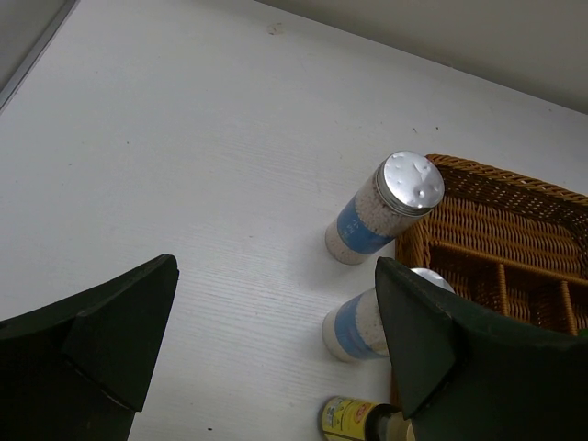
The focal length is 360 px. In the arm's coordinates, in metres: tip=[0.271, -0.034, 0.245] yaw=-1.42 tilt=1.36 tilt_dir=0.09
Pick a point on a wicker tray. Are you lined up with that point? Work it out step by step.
Wicker tray: pixel (505, 238)
Where the gripper would land if lowered vertically: (220, 345)
Error right in the image ≈ 0.365 m
Error up in the image ≈ 0.149 m
Image right, in the arm's axes = (cos(yaw), sin(yaw)) = (cos(-1.42), sin(-1.42)) = (0.150, -0.989)
Image up, in the arm's axes = (-sin(yaw), cos(yaw)) = (0.989, 0.150)
Move = error right × image right + error up × image up = 0.365 × (0.150, -0.989) + 0.149 × (0.989, 0.150) = (0.202, -0.339) m
Goal = tip + move = (0.271, -0.034) + (0.202, -0.339) = (0.473, -0.373) m
Distance to move = √(0.202² + (-0.339)²) = 0.395 m
Lined up (within 0.02 m)? 0.395 ≥ 0.02, so no
